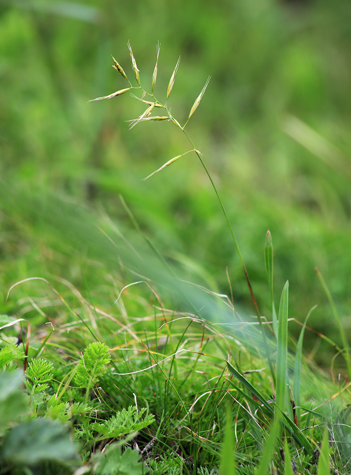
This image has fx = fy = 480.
Prompt: Give me the depth of the curved grass blade at (x=269, y=407). Report lengths in inches.
Response: 8.0 inches or so.

Prompt: Is the pale yellow seed husk at (x=155, y=69) out past 19 inches from the camera?
Response: No

Prompt: If you stretched a string from the curved grass blade at (x=269, y=407) straight to the green grass blade at (x=282, y=352), how long would it be? Report lengths in inches.
Response: approx 0.9 inches

Prompt: What's the distance to the green grass blade at (x=282, y=352) from the camera position? Report lengths in inches.
Response: I'd say 8.2 inches.

Prompt: Of the small green plant rosette at (x=92, y=365) and the point at (x=312, y=394), which one is farther from the camera?
Response: The point at (x=312, y=394) lies farther out.

Prompt: How far is it from the pale yellow seed husk at (x=155, y=69) over to the small green plant rosette at (x=92, y=365)? Report lengths in inches.
Response: That's roughly 5.2 inches.

Prompt: How far away does the point at (x=109, y=401) sit from the point where this was shot? Report lengths in inches.
Response: Depth: 8.8 inches.

Prompt: i need the depth for the point at (x=143, y=368)
Report lengths in inches.
Response: About 9.3 inches from the camera.

